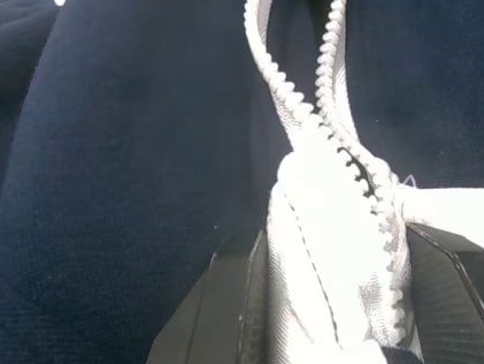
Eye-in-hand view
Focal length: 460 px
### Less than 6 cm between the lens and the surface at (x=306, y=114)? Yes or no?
No

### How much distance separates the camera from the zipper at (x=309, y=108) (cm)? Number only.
9.8

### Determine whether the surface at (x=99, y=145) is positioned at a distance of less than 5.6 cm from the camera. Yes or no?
No

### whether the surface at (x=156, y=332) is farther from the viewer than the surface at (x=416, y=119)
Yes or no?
No

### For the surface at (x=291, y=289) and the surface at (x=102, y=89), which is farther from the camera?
surface at (x=102, y=89)

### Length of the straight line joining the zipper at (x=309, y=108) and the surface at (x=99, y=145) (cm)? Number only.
4.5

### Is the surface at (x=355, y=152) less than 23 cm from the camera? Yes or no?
Yes

